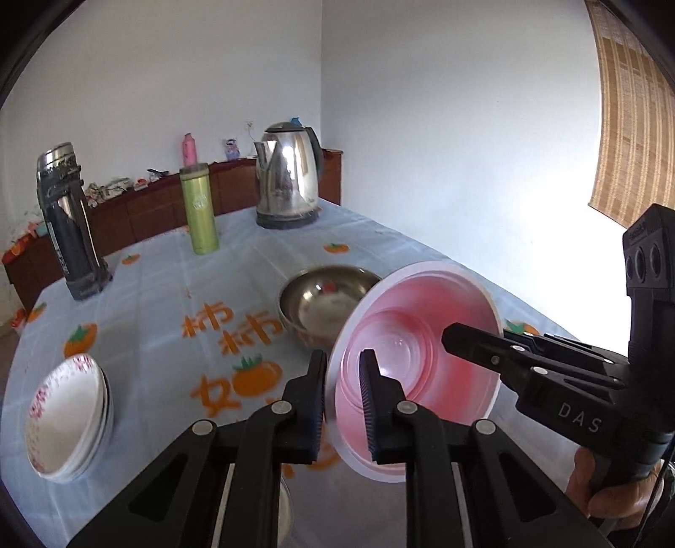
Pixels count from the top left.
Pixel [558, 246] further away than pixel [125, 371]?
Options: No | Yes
Yes
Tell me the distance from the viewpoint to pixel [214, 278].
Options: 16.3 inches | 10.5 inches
16.3 inches
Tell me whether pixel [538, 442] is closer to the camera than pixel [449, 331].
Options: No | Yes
No
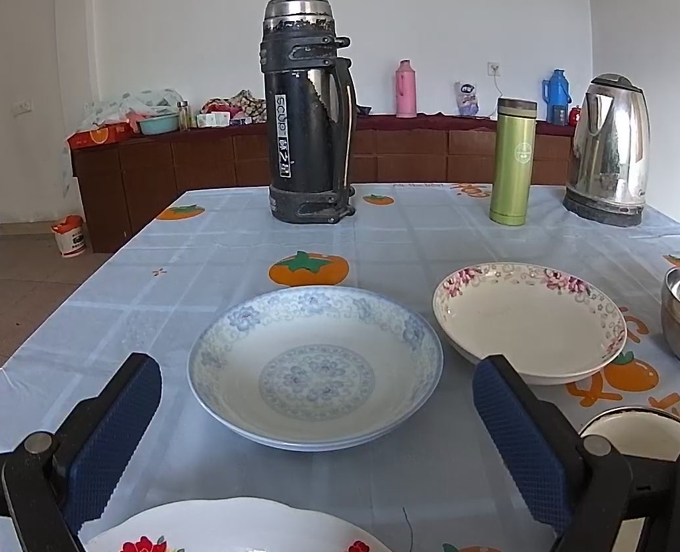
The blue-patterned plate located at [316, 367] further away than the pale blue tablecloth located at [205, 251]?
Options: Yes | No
No
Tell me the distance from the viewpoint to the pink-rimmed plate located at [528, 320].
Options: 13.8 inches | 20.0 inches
13.8 inches
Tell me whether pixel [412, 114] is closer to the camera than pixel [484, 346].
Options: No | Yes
No
